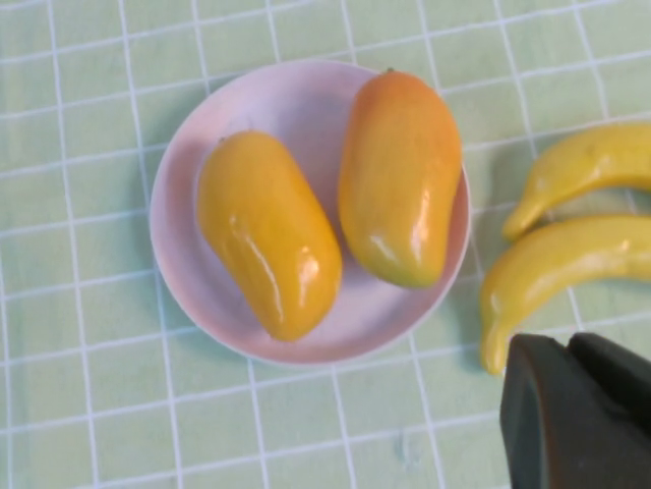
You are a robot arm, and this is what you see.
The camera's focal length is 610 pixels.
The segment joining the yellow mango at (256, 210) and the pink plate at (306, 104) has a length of 10.1 centimeters.
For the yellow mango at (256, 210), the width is 6.3 centimeters.
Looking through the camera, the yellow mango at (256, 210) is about 32.2 centimeters away.
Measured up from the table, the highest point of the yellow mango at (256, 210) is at 5.8 centimeters.
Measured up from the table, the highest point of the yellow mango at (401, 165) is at 6.3 centimeters.
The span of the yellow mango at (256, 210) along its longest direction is 11.1 centimeters.
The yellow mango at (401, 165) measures 6.3 centimeters across.
